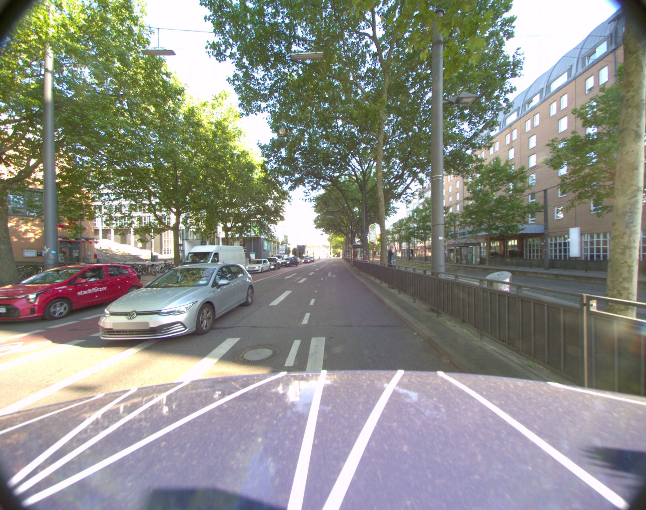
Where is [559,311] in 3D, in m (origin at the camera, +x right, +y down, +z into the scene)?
(2.30, 0.53, 2.22)

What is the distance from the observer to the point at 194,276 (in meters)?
5.66

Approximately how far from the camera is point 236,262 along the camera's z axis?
17209 mm

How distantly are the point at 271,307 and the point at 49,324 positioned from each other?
5796mm

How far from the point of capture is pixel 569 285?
11.8 metres

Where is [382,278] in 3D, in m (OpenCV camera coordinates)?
(2.60, 0.95, 10.09)

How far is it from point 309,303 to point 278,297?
1833 millimetres

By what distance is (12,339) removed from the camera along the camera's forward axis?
5.08 m

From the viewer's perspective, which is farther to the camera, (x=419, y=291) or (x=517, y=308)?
(x=419, y=291)

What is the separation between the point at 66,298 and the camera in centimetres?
646

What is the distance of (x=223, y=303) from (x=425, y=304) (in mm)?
4900

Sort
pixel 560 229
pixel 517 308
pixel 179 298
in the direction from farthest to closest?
pixel 560 229, pixel 179 298, pixel 517 308

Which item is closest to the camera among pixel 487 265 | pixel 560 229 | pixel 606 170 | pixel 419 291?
pixel 419 291

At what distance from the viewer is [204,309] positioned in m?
4.80

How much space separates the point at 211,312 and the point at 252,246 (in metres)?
57.0

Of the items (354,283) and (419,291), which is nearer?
(419,291)

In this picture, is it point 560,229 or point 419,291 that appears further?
point 560,229

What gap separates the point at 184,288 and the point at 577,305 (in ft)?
39.5

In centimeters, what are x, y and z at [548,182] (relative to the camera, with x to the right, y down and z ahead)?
(3033, -1013, 3069)

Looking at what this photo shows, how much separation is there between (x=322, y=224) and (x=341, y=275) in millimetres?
26086

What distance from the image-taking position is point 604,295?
9000 millimetres

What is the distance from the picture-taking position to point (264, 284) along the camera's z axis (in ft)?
46.7

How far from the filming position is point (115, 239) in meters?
62.1
